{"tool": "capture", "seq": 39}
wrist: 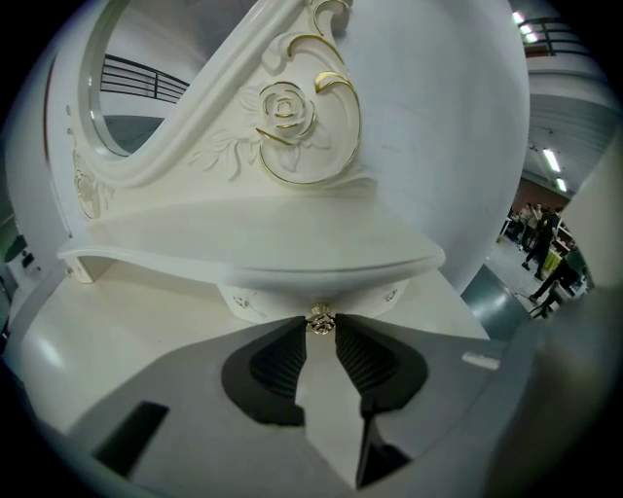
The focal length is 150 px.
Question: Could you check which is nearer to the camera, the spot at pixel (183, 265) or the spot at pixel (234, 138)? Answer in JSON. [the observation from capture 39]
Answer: {"result": "spot at pixel (183, 265)"}

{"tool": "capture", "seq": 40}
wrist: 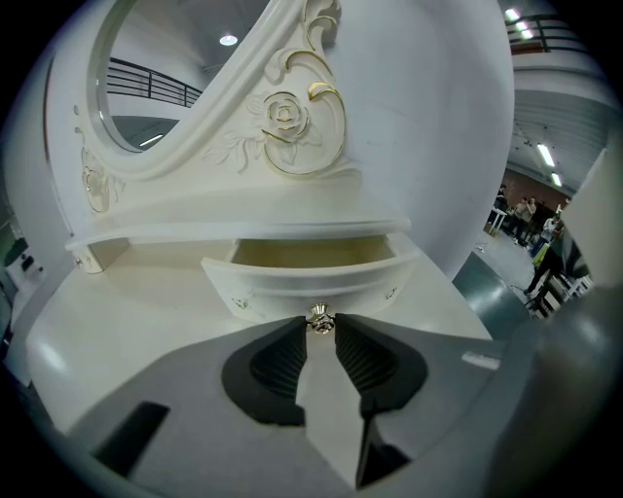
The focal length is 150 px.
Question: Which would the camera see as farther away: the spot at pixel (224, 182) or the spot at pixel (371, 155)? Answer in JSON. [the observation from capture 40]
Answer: {"result": "spot at pixel (371, 155)"}

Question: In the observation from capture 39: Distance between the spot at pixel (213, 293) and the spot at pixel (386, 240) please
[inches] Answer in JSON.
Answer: {"result_in": 8.1}

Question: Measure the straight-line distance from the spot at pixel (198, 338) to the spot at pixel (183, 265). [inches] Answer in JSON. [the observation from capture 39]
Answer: {"result_in": 4.0}

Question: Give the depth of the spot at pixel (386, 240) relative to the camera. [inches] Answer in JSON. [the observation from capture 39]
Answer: {"result_in": 4.0}

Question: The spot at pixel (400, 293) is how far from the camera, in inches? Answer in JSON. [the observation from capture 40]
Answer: {"result_in": 6.7}

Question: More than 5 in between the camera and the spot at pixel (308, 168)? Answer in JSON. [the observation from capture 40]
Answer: {"result": true}

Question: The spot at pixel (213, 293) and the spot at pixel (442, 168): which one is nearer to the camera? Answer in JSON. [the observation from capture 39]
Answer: {"result": "spot at pixel (213, 293)"}

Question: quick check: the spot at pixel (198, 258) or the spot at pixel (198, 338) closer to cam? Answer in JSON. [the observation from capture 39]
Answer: {"result": "spot at pixel (198, 258)"}

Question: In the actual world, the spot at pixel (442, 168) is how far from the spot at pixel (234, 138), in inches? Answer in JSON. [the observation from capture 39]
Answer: {"result_in": 13.4}

